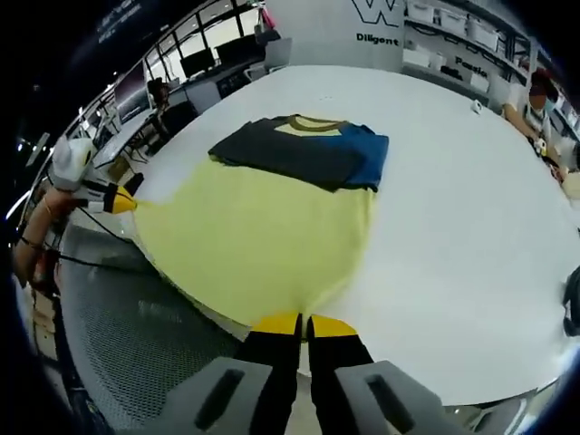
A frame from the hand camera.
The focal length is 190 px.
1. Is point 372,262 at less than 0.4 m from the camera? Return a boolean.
true
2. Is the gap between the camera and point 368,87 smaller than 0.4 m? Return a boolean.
false
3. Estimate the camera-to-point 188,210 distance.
0.285 m
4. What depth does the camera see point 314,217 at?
0.242 m
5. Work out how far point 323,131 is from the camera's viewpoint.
0.354 m
